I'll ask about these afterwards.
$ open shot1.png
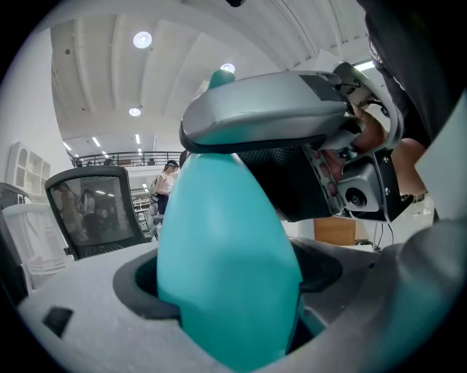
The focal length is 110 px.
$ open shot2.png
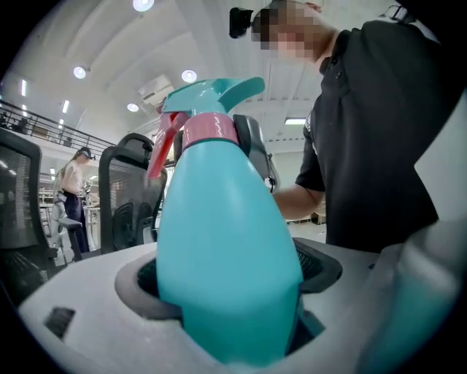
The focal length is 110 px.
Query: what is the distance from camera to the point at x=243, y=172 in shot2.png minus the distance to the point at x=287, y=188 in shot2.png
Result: around -256 millimetres
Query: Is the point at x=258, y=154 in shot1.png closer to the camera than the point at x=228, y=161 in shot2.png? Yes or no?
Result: no
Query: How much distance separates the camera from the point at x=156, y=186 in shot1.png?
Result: around 1399 millimetres
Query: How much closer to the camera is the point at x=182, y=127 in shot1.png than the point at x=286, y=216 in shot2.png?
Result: 244 millimetres
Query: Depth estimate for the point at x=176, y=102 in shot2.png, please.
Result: around 111 millimetres
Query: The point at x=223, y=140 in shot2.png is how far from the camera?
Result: around 71 millimetres
